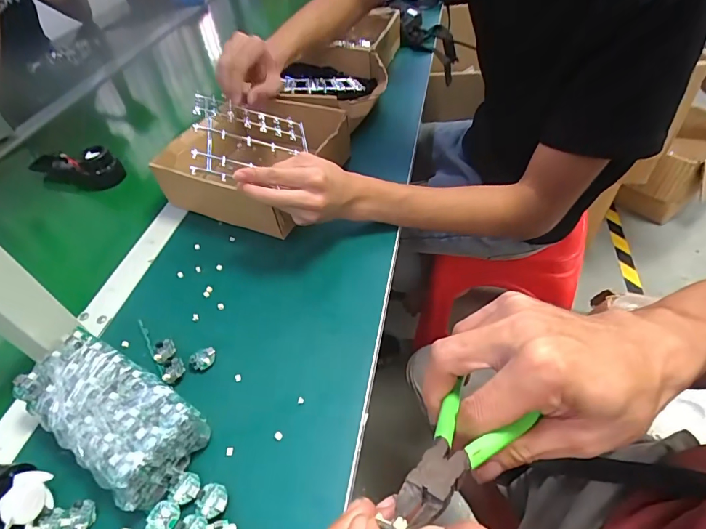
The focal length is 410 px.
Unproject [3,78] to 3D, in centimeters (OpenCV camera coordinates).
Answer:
(-74.0, -39.5, 86.8)

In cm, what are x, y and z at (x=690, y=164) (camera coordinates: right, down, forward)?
(101.1, -29.9, 122.6)

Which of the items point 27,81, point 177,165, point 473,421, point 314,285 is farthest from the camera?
point 27,81

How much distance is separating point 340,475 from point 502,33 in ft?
2.714

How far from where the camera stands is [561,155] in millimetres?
479

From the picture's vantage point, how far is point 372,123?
0.700 m

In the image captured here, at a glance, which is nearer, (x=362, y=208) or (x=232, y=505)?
(x=232, y=505)

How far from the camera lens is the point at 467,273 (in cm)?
90.4

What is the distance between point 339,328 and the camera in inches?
17.27

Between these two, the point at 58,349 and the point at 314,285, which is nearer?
the point at 58,349

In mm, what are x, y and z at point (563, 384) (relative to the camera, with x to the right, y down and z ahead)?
(101, 57, 196)

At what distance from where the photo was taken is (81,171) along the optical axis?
0.615 metres

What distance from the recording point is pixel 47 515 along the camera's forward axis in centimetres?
32.5

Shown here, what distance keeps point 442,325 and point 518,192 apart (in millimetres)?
604

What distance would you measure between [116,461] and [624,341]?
1.178 ft

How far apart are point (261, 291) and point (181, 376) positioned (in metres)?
0.125

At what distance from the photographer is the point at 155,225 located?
56.5cm

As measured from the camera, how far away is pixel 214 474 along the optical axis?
33.8 centimetres

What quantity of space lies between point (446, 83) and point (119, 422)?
0.920 metres

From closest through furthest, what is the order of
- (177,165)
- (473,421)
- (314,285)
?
(473,421) → (314,285) → (177,165)

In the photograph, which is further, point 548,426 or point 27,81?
point 27,81

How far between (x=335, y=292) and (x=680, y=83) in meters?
0.413

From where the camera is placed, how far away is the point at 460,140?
86.9 centimetres
